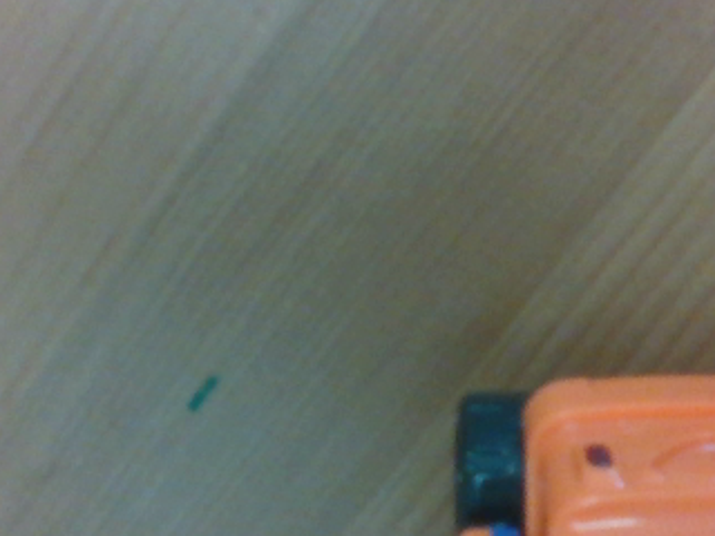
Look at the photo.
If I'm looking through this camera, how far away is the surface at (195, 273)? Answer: The depth is 15.2 centimeters.
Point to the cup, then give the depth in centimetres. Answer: I can't tell, because I don't see any cup.
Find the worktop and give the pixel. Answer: (79, 195)
